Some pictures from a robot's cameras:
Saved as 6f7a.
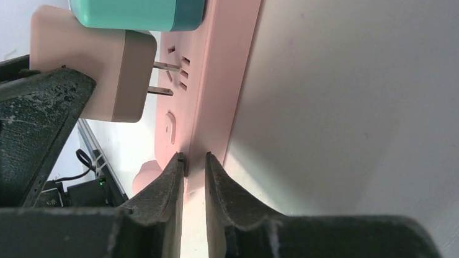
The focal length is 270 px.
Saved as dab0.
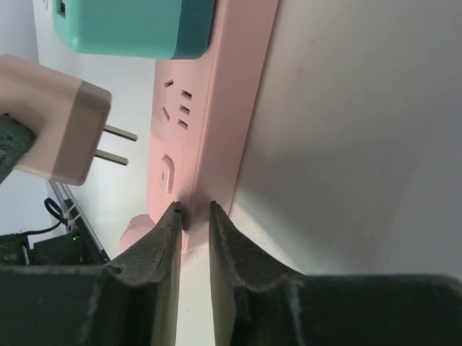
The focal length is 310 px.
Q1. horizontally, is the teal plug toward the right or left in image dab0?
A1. left

